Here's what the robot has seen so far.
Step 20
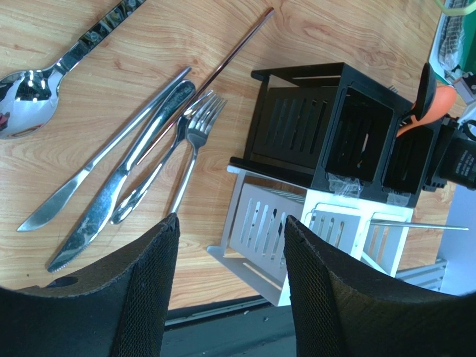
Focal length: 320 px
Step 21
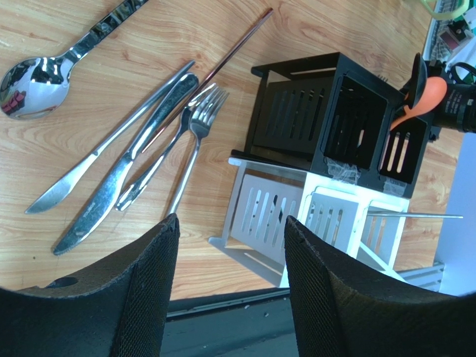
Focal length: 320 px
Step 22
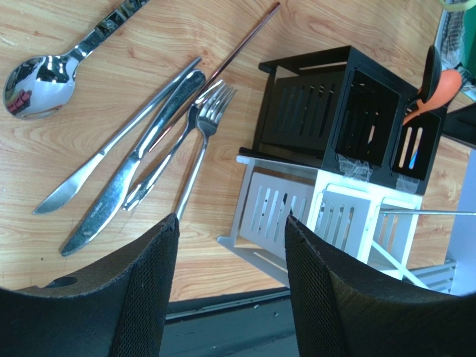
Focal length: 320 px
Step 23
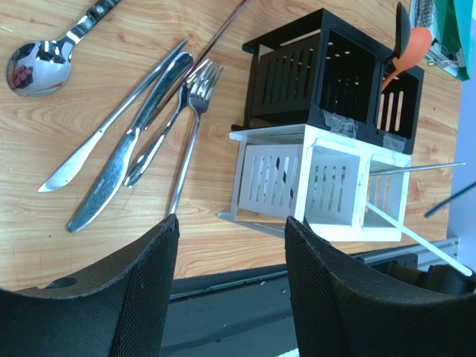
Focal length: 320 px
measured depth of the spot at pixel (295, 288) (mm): 119
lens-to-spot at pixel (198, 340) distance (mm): 396
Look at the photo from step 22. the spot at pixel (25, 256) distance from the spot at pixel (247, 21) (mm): 327
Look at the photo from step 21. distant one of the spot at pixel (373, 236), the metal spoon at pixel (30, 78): spot at pixel (373, 236)
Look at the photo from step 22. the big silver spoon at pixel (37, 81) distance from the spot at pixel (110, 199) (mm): 120
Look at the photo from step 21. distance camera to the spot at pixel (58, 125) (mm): 282
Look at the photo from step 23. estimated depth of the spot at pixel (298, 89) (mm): 325
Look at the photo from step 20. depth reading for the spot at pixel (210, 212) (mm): 380
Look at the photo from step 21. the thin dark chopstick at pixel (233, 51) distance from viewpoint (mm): 368
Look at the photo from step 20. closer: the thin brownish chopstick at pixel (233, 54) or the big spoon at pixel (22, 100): big spoon
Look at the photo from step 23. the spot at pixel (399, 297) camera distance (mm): 62
